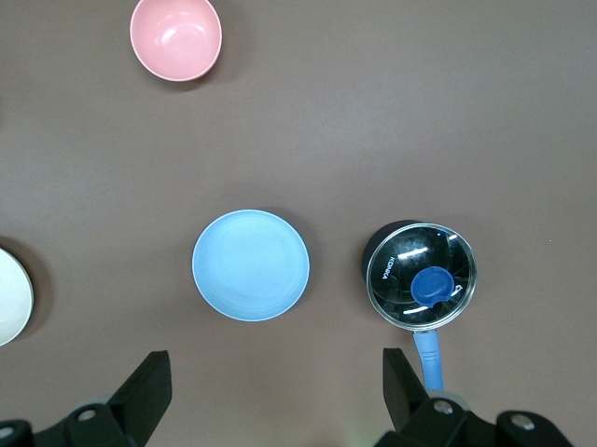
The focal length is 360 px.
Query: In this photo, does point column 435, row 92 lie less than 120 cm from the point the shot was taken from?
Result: Yes.
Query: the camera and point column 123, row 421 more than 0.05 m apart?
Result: Yes.
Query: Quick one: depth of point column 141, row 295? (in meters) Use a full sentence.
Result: The z-distance from the camera to point column 141, row 295 is 0.648 m.
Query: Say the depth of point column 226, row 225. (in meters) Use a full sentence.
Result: The distance from the camera to point column 226, row 225 is 0.620 m.
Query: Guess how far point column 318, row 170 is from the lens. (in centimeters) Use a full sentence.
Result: Relative to the camera, point column 318, row 170 sits at a depth of 61.8 cm.
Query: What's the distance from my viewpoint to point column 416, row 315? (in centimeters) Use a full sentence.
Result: The range from the camera to point column 416, row 315 is 58.0 cm.
